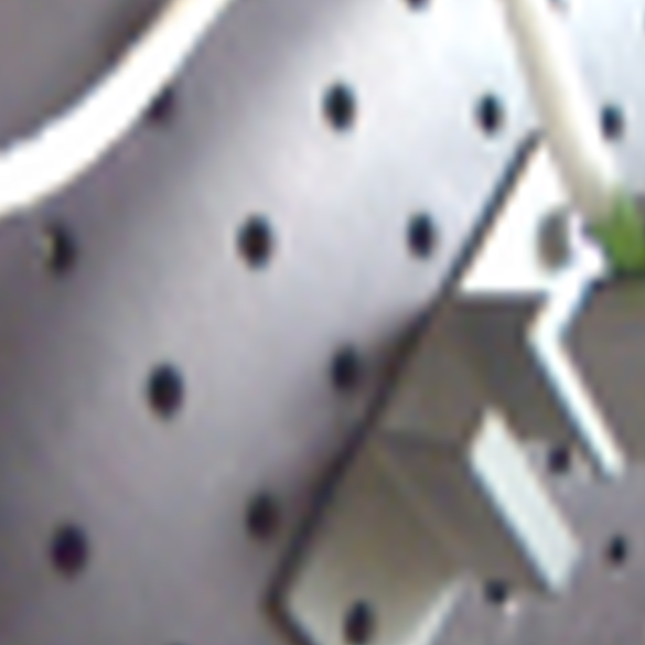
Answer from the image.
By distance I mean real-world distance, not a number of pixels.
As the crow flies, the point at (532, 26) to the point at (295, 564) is 7.9 cm.
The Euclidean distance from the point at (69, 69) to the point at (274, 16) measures 3.6 cm.
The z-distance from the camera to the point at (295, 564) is 18.4 cm.
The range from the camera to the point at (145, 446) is 17.2 cm.
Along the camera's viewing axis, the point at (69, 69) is 16.4 cm out.
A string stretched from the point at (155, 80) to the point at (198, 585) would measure 6.0 cm.
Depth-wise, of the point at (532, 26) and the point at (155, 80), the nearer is the point at (532, 26).
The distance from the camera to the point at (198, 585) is 17.8 cm.
